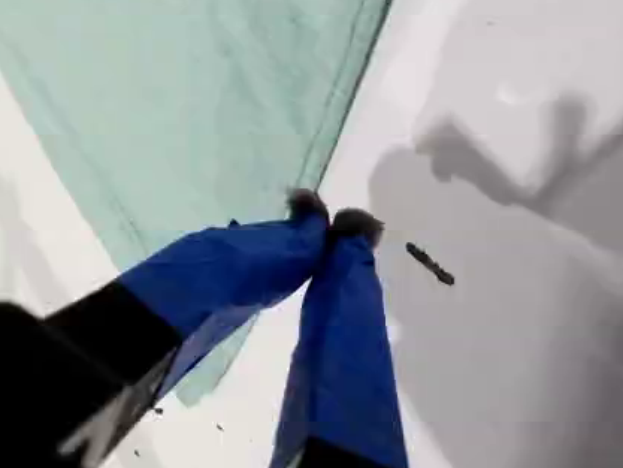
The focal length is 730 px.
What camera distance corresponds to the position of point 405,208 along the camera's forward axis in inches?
7.14

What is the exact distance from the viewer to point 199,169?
24.3 cm

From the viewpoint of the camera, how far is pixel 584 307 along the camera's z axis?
15.1 centimetres

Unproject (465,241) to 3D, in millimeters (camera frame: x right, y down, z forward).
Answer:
(36, 2, 170)

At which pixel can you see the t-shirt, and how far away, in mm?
(169, 71), 246 mm

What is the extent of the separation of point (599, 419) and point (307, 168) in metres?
0.099

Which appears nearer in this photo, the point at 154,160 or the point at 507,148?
the point at 507,148

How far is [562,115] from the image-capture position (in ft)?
0.477

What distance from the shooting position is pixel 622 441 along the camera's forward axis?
152 mm

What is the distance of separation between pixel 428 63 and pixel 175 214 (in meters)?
0.123

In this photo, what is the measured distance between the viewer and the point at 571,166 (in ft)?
0.480

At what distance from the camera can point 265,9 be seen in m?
0.204

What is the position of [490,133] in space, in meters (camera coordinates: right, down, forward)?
(0.038, -0.021, 0.159)

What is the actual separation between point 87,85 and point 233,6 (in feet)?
0.334

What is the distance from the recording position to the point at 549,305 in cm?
15.7

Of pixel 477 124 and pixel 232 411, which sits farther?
pixel 232 411

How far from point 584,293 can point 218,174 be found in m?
0.125
